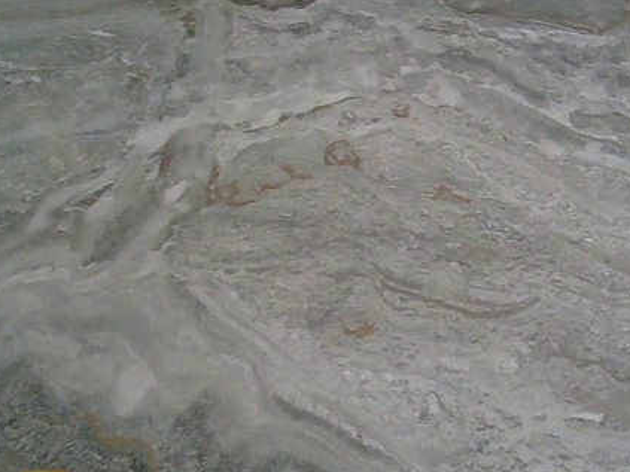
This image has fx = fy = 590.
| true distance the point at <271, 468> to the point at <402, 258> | 8 cm |
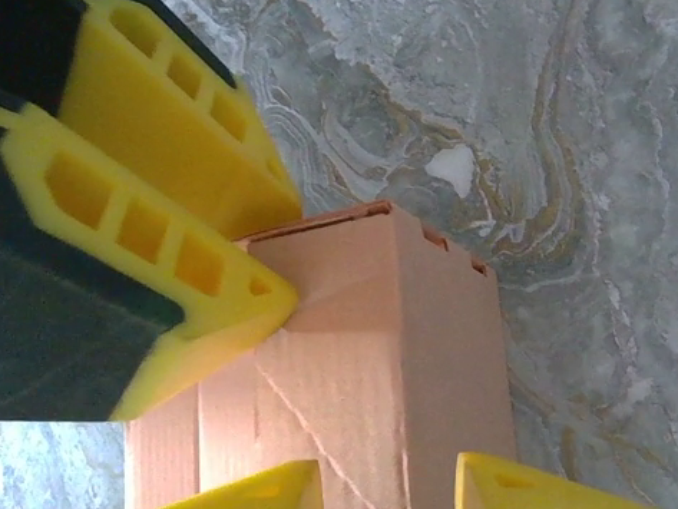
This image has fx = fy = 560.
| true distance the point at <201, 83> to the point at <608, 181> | 14 cm |
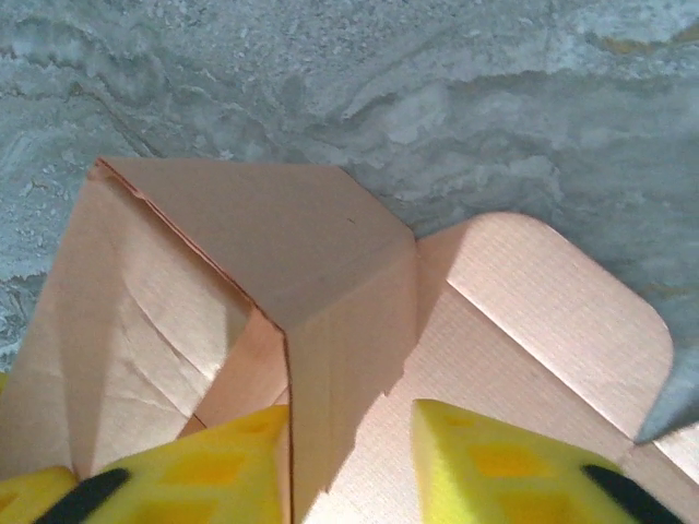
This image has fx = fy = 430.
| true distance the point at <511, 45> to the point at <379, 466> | 16 cm |
